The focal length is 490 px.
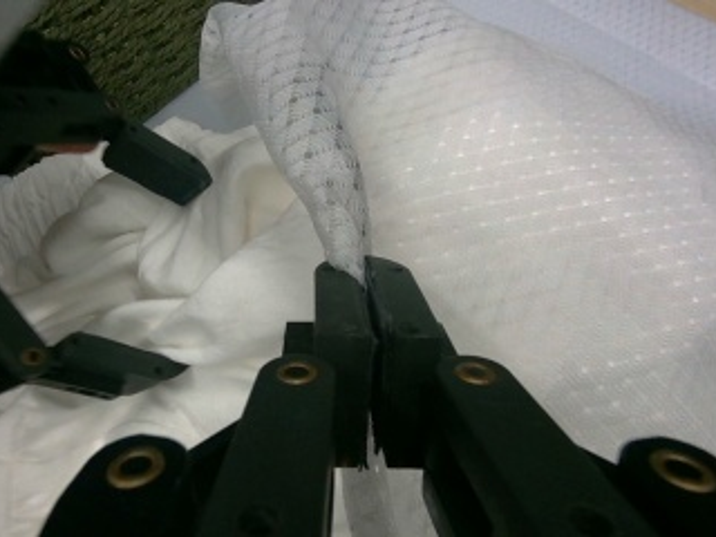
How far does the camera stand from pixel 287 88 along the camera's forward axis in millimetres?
117

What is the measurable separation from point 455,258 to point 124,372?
0.124 meters

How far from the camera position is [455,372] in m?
0.073

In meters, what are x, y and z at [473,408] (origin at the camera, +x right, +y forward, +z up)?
(0.015, 0.065, -0.018)

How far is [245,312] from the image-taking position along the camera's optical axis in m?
0.195

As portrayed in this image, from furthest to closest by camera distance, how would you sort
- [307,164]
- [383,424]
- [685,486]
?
[307,164] > [383,424] > [685,486]

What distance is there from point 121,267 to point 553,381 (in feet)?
0.632

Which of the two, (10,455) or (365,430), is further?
(10,455)

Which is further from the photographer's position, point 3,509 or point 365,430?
point 3,509

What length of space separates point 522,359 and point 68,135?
0.181 meters

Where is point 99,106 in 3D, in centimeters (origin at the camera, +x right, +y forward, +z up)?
(-9.3, 16.6, 5.8)

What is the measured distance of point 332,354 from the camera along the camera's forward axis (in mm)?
79

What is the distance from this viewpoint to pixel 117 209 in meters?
0.222

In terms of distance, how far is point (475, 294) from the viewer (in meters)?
0.179

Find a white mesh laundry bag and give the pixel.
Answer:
(560, 191)

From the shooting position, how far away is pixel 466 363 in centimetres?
7.5

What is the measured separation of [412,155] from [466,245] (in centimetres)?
3.7

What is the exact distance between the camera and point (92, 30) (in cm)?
22.4
